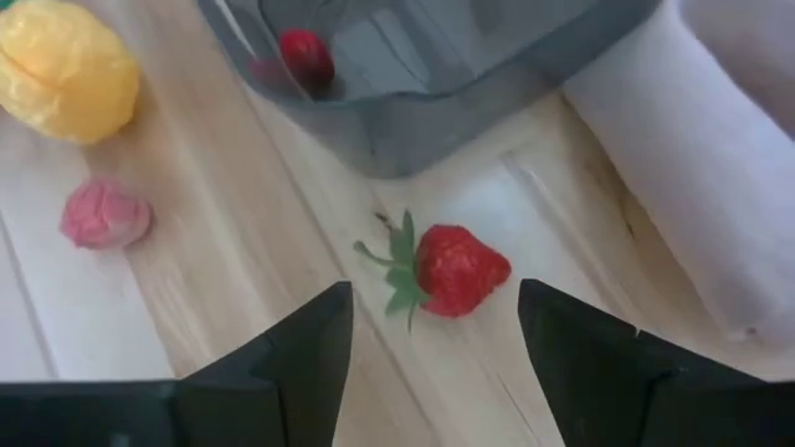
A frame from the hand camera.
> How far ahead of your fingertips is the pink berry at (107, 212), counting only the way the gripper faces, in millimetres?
Roughly 47 millimetres
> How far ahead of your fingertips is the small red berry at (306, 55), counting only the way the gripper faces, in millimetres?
Roughly 74 millimetres
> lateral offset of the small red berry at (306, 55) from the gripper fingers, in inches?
Left by 1.8 inches
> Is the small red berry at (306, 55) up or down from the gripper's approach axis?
Up
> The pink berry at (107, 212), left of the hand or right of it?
Left
